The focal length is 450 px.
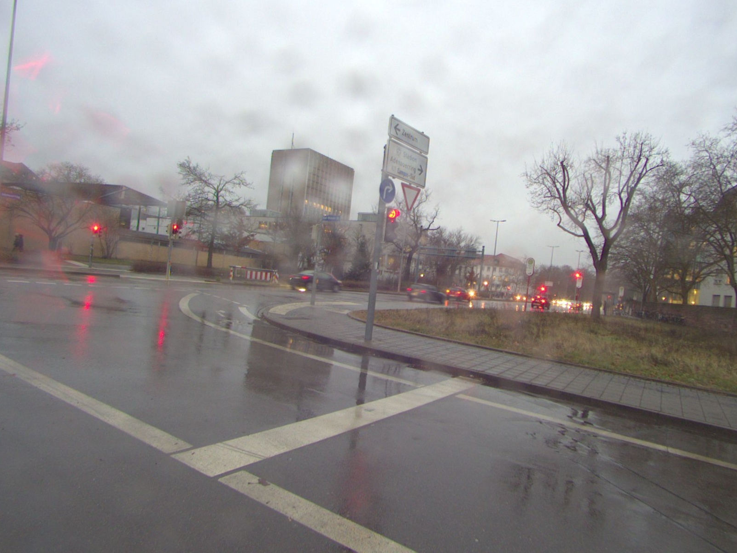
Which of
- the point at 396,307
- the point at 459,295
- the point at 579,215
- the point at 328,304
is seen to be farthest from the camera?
the point at 459,295

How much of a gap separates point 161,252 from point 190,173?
1318 cm

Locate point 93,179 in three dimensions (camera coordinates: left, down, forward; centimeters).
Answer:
(2475, -841, 4241)

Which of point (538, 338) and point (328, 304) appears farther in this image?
point (328, 304)

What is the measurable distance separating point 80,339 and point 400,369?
5.44 metres

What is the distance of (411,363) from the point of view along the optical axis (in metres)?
9.40

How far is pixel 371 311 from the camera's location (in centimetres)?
1727

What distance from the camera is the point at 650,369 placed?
33.7 feet

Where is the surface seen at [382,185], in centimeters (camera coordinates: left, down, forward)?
(-33, -210, 1098)

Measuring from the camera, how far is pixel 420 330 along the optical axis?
1295 centimetres

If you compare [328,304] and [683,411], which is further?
[328,304]

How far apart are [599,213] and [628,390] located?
17419 millimetres

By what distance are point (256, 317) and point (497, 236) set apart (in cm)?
6314

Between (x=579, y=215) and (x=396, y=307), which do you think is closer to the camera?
(x=396, y=307)

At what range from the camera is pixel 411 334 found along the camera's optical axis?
12.7 metres

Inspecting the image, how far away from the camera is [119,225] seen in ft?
146

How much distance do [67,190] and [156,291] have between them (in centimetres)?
2983

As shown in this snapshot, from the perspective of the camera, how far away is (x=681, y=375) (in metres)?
10.00

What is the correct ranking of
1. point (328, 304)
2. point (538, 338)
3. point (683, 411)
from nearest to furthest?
point (683, 411) < point (538, 338) < point (328, 304)

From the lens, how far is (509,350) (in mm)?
11271

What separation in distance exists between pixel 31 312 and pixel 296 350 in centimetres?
557

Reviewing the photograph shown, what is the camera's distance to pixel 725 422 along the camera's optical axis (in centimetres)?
665

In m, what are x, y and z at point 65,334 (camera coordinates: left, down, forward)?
(5.13, 0.95, 7.94)
